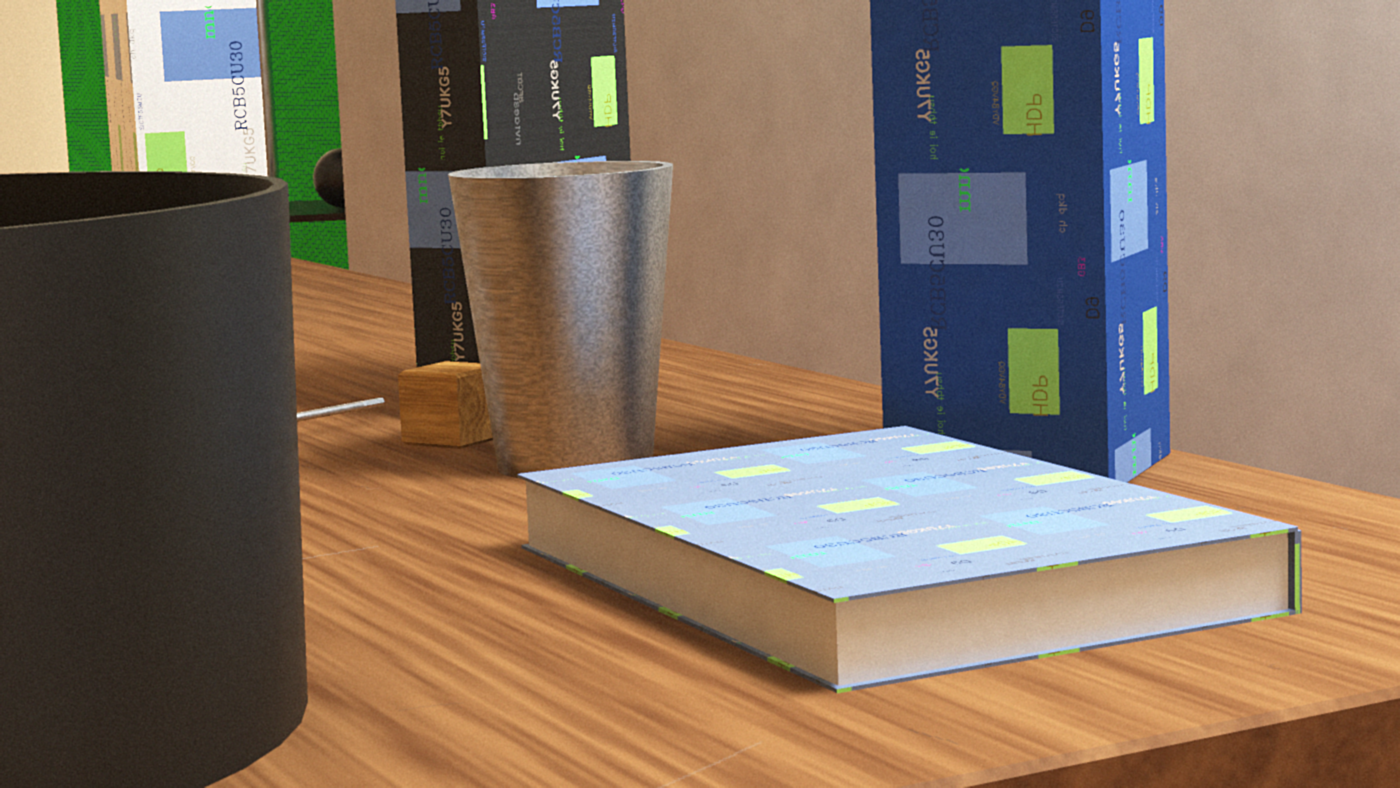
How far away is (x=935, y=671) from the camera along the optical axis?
57.6cm

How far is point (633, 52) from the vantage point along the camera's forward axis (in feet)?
5.927

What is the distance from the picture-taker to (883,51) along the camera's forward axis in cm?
77.6

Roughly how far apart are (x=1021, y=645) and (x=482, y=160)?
401mm

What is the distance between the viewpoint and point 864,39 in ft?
5.017

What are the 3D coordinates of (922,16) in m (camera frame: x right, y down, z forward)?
(0.066, -0.112, 0.770)

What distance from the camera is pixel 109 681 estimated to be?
49.3 centimetres

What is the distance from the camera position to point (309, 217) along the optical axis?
2.823m

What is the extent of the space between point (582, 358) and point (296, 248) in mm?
4776

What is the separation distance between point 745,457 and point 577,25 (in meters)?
0.291

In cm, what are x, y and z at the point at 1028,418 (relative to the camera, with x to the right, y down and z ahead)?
(9.8, 0.7, 77.5)

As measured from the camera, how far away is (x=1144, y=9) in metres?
0.789

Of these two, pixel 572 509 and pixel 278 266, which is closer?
pixel 278 266

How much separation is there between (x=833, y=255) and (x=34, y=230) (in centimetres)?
113.7

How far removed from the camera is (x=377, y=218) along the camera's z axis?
7.553ft

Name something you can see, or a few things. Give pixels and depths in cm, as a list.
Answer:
- cup (567,305): 81.6 cm

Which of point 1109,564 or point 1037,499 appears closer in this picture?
point 1109,564

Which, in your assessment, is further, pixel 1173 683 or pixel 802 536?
pixel 802 536
